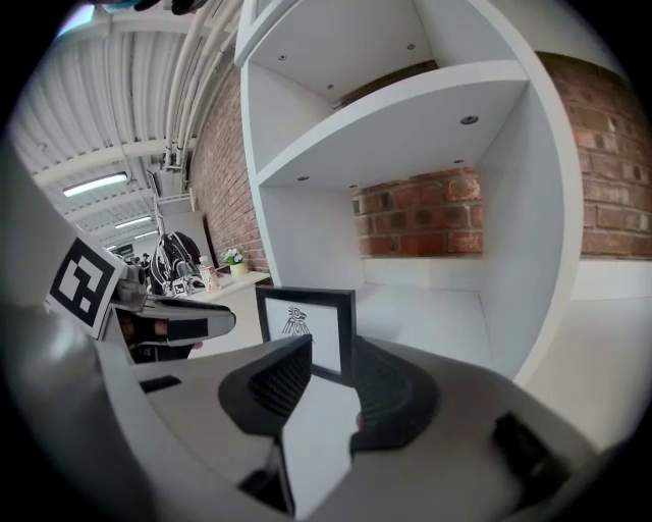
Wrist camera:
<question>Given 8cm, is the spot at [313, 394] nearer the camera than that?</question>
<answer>no</answer>
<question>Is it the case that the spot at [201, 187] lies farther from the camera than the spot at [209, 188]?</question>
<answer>yes</answer>
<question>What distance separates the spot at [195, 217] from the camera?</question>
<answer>It's about 151.1cm away.</answer>
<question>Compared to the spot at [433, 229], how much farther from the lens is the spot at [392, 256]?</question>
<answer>8.2cm behind.</answer>
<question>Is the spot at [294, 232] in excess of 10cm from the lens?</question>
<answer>yes</answer>
